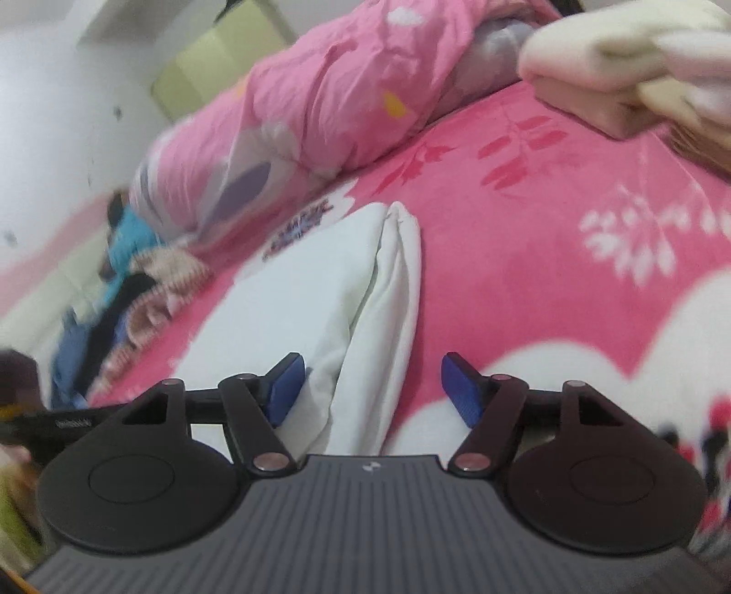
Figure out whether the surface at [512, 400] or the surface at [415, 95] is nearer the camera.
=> The surface at [512, 400]
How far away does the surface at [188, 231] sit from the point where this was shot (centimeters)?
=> 64.8 cm
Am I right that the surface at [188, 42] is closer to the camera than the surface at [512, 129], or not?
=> No
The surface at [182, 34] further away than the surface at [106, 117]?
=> Yes
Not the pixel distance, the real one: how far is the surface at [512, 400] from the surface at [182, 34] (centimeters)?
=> 330.9 cm
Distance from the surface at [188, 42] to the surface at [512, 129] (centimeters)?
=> 301.8 cm
